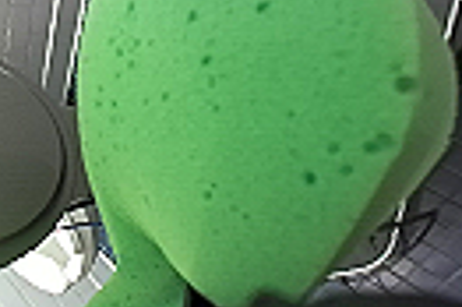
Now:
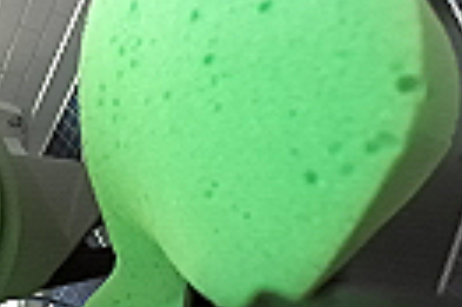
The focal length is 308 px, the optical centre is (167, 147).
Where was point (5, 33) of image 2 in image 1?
out of view
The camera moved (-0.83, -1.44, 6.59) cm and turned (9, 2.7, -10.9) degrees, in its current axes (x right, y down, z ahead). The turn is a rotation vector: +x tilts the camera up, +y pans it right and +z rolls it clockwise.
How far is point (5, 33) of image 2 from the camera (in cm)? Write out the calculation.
Match in image 1: out of view, so can't triangulate
Estimated depth ≈ 88.0 cm
